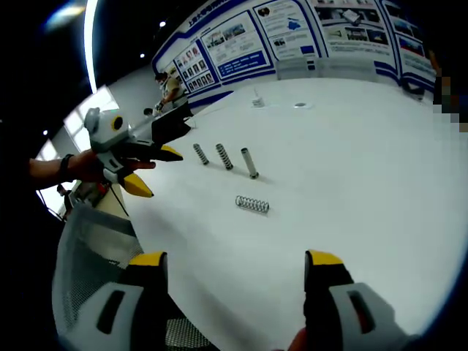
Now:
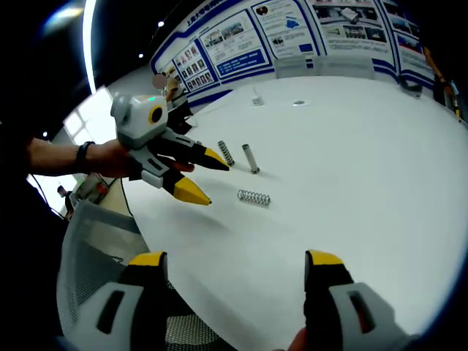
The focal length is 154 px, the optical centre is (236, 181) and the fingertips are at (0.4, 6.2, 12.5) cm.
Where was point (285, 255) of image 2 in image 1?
[284, 258]
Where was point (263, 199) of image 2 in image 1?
[262, 207]
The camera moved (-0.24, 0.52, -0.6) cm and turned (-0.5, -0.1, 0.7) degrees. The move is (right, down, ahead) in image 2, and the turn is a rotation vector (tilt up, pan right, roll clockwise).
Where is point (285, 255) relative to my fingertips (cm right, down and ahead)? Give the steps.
In image 1: (284, 258)
Lens distortion: too large to triangulate
Estimated depth: about 15.7 cm
Right of the camera: about 5.7 cm
Down from the camera: about 8.6 cm
Offset = (right, down, depth) - fingertips = (5.7, 8.6, 15.7) - (0.4, 6.2, 12.5) = (5.3, 2.4, 3.2) cm
If I closed now, would that point be between the fingertips? no
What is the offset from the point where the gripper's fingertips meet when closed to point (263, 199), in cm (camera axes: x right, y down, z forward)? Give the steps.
In image 1: (262, 207)
Lens distortion: small
Corrected for the turn = (262, 207) rotated by (0.5, 0.1, -0.7) degrees = (263, 205)
Disparity in y = 205 - 199 = 6 px, too small to triangulate
Estimated depth: about 21.7 cm
Right of the camera: about 3.9 cm
Down from the camera: about 2.7 cm
Offset = (right, down, depth) - fingertips = (3.9, 2.7, 21.7) - (0.4, 6.2, 12.5) = (3.5, -3.5, 9.2) cm
If I closed now, would that point be between the fingertips? no
